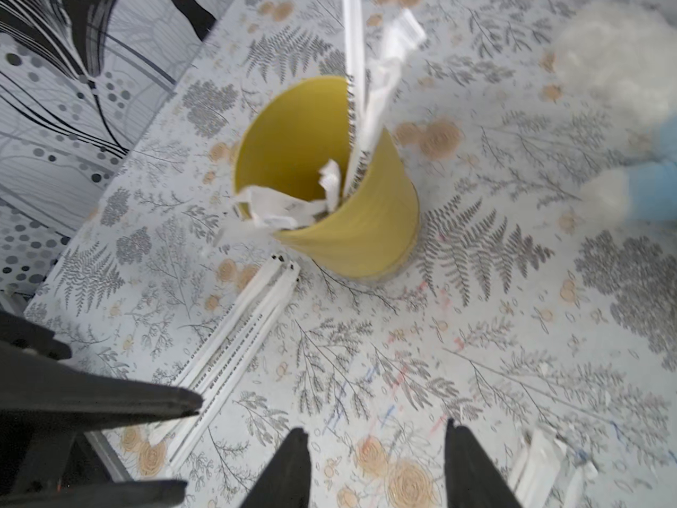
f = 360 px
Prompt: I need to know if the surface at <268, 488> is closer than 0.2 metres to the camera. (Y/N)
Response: Y

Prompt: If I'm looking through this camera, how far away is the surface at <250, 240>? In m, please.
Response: Somewhere near 0.454 metres.

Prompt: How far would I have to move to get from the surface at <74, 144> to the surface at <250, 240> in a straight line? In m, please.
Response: They're about 0.405 metres apart.

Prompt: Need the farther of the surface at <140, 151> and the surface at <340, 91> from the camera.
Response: That would be the surface at <140, 151>.

